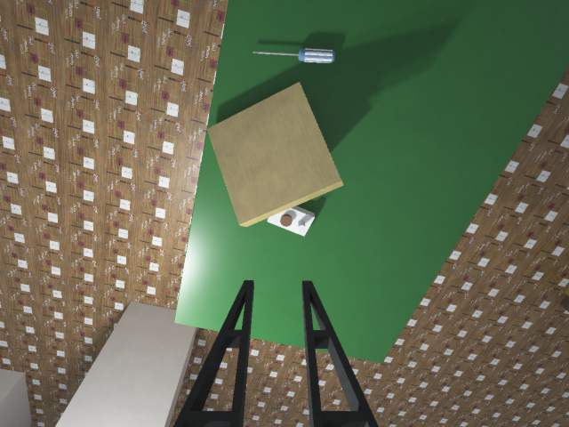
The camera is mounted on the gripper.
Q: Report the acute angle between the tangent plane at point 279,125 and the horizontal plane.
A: 38°
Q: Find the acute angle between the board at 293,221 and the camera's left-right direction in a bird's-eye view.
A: 25°
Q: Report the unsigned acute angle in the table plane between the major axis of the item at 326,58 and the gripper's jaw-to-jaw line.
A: 2°
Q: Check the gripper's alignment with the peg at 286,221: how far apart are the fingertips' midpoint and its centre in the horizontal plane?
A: 21.0 cm
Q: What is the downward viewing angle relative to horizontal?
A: 63°
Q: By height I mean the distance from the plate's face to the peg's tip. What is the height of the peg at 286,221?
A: 0.9 cm
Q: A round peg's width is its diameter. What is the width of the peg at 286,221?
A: 2.4 cm
